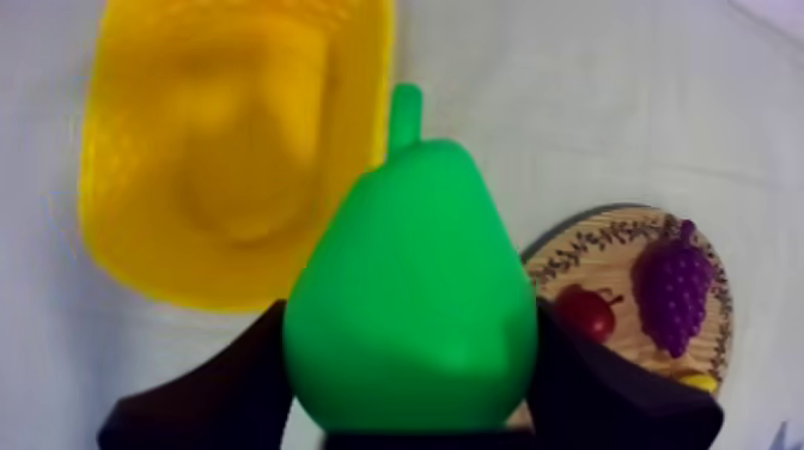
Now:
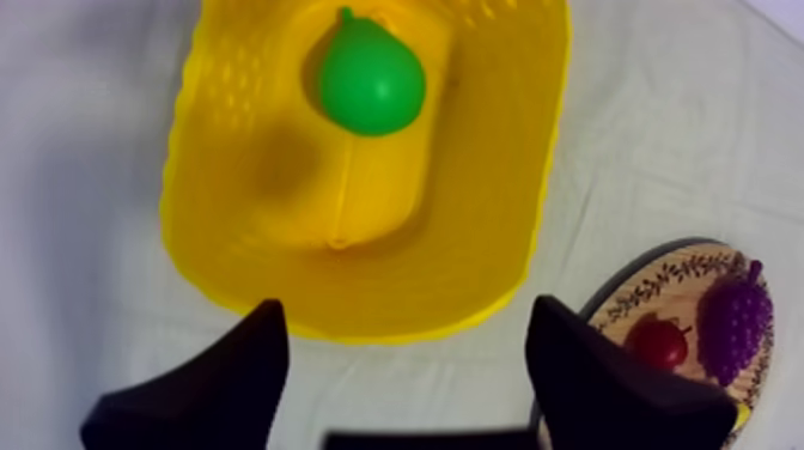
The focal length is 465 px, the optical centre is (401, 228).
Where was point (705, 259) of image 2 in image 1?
[628, 224]
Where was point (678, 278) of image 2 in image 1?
[599, 246]
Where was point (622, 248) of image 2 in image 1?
[530, 220]
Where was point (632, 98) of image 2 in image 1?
[522, 72]
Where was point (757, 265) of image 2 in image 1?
[689, 225]
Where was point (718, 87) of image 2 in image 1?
[624, 50]
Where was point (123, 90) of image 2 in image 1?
[65, 124]
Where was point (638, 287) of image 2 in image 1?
[551, 259]
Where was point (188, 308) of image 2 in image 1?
[128, 305]
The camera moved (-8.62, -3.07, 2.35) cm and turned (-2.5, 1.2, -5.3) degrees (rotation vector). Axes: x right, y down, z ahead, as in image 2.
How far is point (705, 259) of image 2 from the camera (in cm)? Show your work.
In image 1: (628, 224)
Lens distortion: too large to triangulate
Depth ≈ 36.5 cm
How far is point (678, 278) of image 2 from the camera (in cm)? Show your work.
In image 1: (599, 246)
Lens distortion: too large to triangulate
Depth ≈ 36.6 cm
